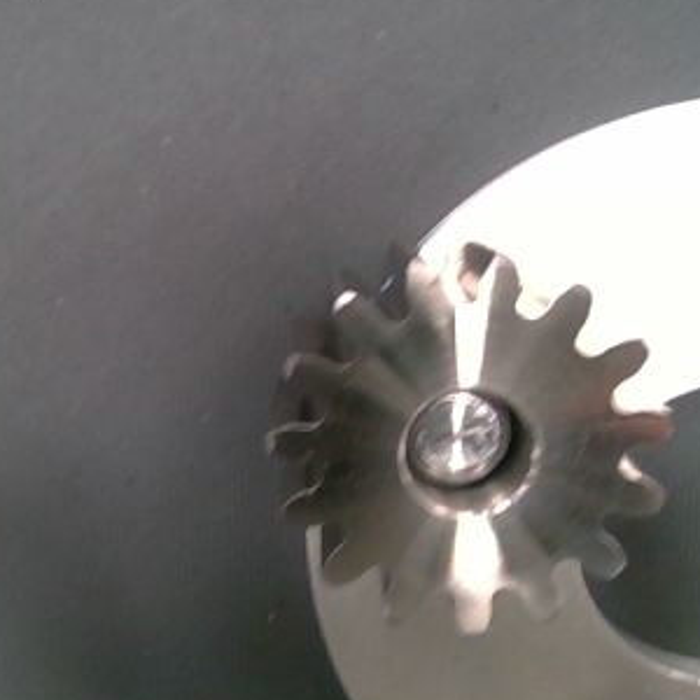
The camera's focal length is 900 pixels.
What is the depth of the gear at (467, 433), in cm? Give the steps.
Actual size ≈ 4.1 cm
Edge pixels: (425, 262), (506, 585)
Size in the image = √((506 − 425)² + (585 − 262)²) = 333 px
Distance from the camera = focal length × actual size ÷ size in the image = 900 × 4.1 ÷ 333 = 11.1 cm
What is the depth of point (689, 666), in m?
0.14
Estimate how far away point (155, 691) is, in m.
0.15
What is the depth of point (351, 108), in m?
0.14
